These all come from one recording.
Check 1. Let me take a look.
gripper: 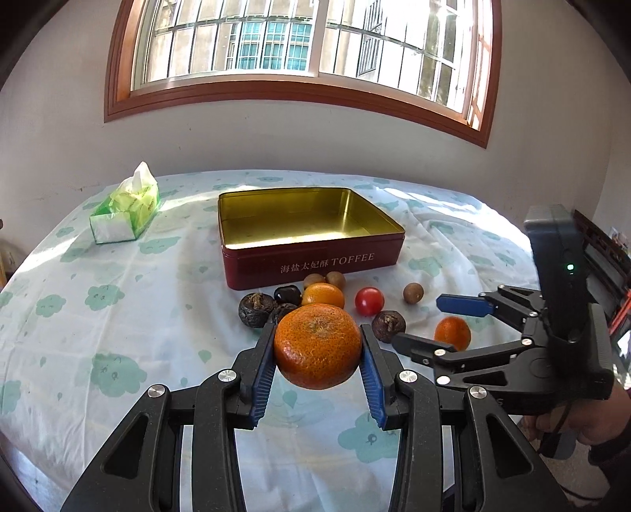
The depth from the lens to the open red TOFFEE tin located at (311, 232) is 37.8 centimetres.
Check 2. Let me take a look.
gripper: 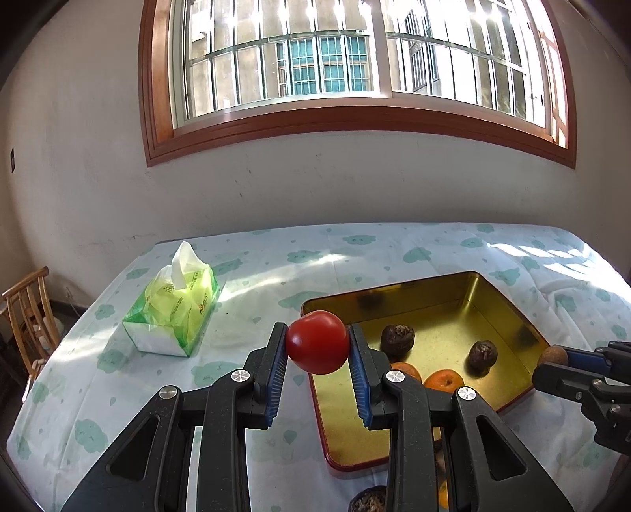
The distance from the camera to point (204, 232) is 72.8 centimetres.
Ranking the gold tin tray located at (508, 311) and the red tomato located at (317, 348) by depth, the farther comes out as the gold tin tray.
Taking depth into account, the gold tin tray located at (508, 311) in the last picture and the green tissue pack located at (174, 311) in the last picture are 39.6 centimetres apart.
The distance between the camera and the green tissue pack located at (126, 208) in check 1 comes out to 28.5 centimetres.
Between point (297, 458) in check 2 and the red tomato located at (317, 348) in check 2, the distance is 13.2 centimetres.
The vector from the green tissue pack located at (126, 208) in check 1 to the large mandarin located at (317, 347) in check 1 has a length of 37.6 centimetres.
